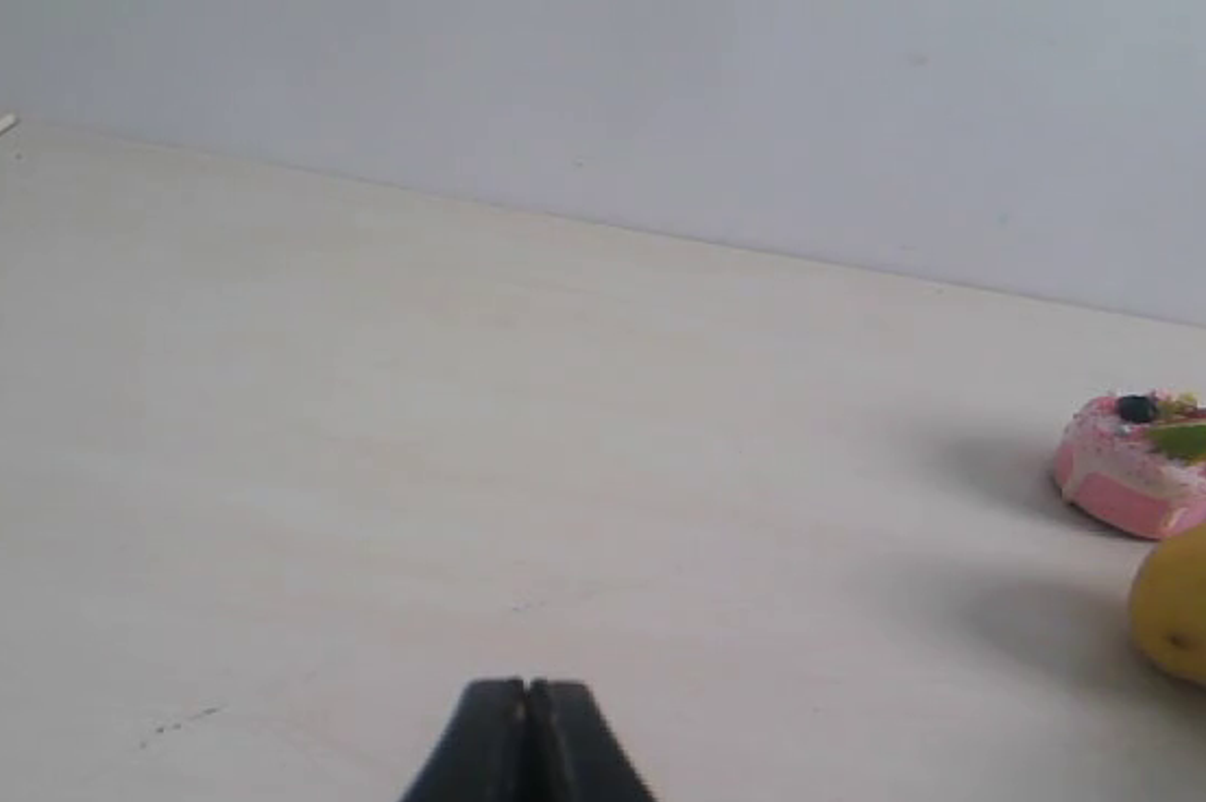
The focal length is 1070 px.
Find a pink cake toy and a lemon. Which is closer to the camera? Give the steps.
Pink cake toy: pixel (1139, 463), depth ≈ 43.3 cm
Lemon: pixel (1185, 609), depth ≈ 35.7 cm
Comparison: 35.7 < 43.3
Closer to the camera: lemon
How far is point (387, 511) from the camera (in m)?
0.412
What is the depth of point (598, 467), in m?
0.451
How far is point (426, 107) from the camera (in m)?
0.643
